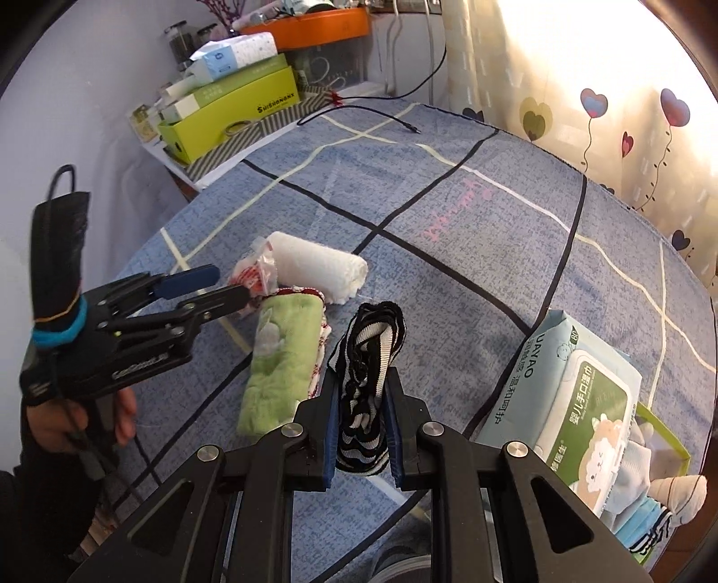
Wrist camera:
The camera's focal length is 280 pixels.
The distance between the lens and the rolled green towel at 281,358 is 16.9 centimeters.
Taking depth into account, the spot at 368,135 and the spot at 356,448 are 39.3 centimeters apart.
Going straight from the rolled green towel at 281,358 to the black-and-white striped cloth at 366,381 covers 8.5 centimeters.
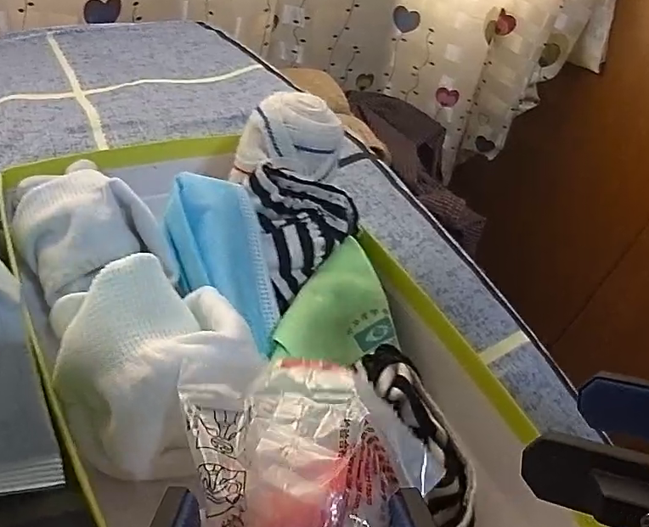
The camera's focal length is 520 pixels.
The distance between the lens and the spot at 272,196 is 21.9 centimeters.
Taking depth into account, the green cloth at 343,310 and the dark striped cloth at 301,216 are 4.5 centimeters apart.
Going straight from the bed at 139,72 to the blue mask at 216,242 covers 29.0 centimeters.
